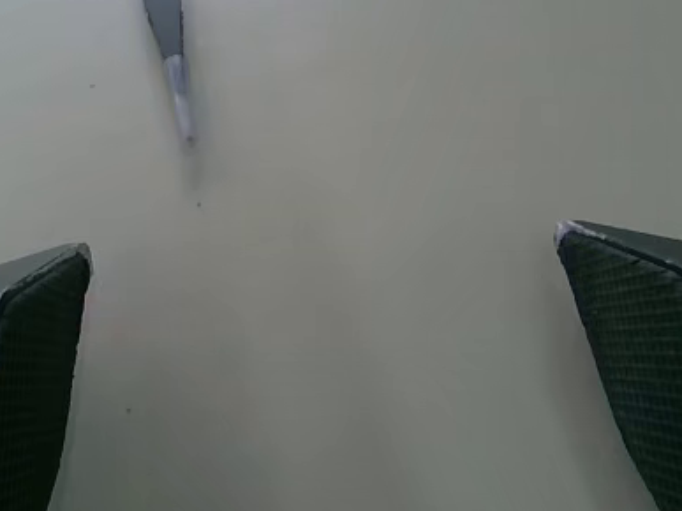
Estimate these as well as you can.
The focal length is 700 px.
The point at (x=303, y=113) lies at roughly 124 millimeters from the camera.
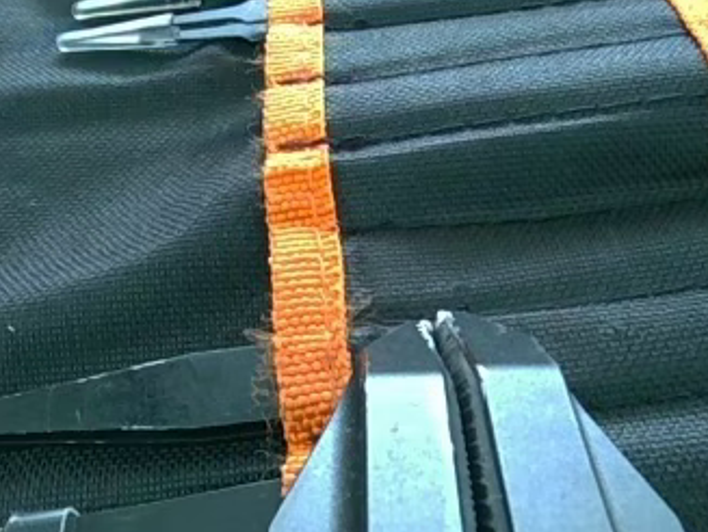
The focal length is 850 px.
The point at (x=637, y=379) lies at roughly 106 millimeters from the camera.
